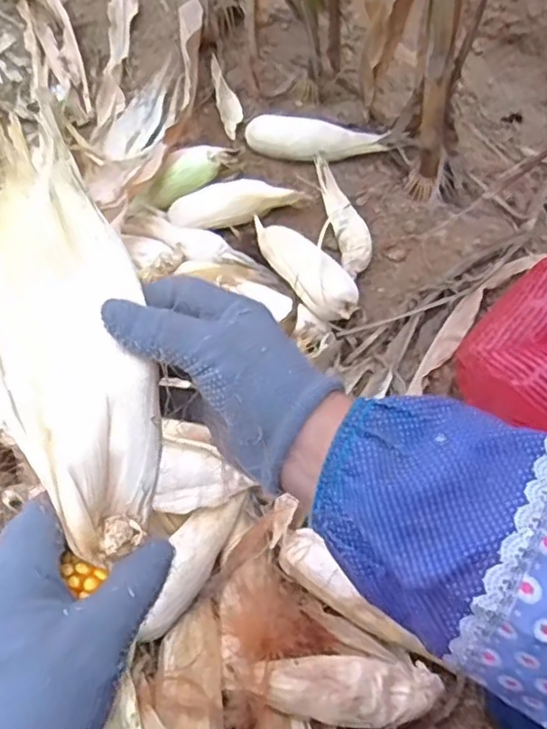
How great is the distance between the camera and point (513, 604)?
253mm

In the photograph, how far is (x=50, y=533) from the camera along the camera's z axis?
29.6 cm

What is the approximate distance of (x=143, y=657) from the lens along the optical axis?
68.1 centimetres

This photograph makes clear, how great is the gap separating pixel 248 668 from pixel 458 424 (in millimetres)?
453

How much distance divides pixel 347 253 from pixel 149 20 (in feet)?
2.858

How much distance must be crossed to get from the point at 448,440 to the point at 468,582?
59 millimetres

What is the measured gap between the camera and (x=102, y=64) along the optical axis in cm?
141.5

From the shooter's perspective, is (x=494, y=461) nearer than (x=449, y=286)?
Yes

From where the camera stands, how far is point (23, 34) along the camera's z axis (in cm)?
157.3

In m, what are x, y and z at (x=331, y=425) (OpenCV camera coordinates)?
(0.026, 0.027, 0.291)

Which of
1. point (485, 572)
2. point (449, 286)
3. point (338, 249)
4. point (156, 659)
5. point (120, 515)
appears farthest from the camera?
point (338, 249)

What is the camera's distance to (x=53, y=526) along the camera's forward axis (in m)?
0.299

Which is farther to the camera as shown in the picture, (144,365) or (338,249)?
(338,249)

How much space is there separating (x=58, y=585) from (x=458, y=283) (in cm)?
69.3

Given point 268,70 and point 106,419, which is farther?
point 268,70

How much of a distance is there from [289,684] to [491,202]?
0.730 m

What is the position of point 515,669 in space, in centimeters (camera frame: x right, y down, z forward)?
(9.9, 12.5, 26.6)

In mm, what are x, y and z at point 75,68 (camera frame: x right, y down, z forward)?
(-435, -651, 1432)

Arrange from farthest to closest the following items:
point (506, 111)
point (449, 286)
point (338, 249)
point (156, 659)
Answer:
point (506, 111) → point (338, 249) → point (449, 286) → point (156, 659)

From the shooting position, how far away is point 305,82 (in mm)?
1180

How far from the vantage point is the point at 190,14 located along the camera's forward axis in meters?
1.273

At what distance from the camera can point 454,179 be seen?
998 millimetres
